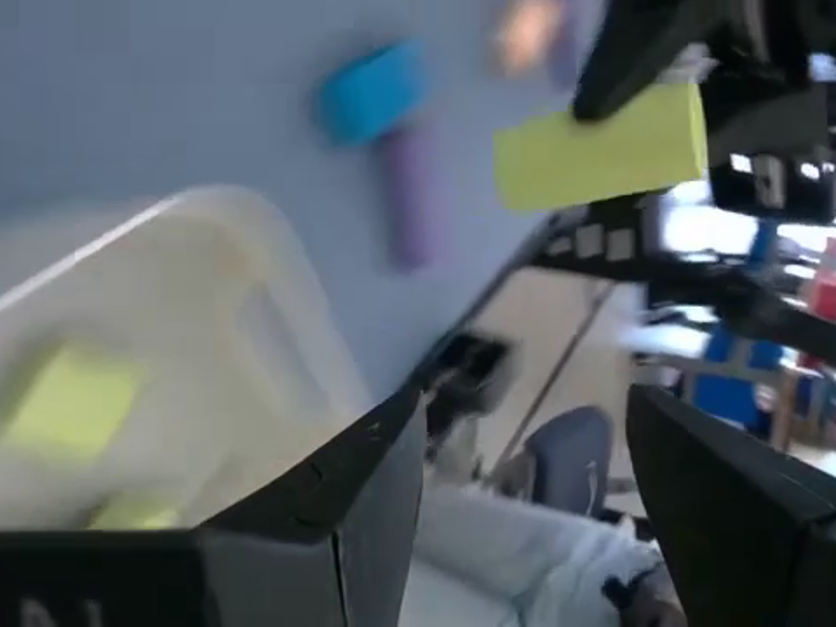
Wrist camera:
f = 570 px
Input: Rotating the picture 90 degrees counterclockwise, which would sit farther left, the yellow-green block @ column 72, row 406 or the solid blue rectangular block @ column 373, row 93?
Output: the solid blue rectangular block
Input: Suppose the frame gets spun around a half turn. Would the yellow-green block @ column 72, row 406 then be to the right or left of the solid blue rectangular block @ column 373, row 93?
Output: right
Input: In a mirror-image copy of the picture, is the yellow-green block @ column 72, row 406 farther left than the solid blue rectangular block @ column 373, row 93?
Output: no
